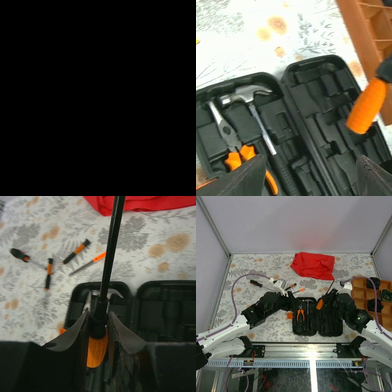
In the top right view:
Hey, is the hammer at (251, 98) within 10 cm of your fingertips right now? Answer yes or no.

no

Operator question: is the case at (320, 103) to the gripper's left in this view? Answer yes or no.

no

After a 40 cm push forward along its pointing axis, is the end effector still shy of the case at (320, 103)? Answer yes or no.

no

